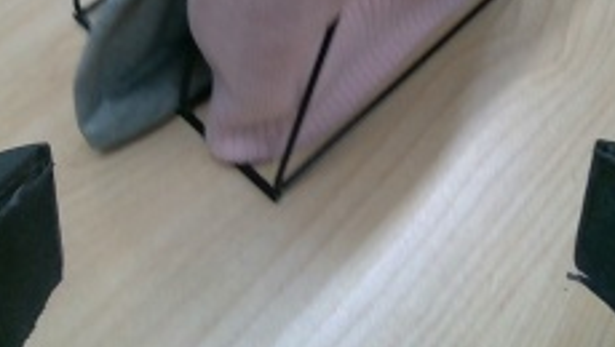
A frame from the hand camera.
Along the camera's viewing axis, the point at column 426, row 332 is 22.1 cm out.
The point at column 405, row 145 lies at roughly 25.8 cm from the camera.
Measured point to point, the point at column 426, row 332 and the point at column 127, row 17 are 16.5 cm apart.
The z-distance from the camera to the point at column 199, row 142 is 26.2 cm.
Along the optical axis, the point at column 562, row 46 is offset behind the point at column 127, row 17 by 6.1 cm.
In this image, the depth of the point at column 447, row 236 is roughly 23.8 cm.
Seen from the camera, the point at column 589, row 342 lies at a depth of 21.8 cm.
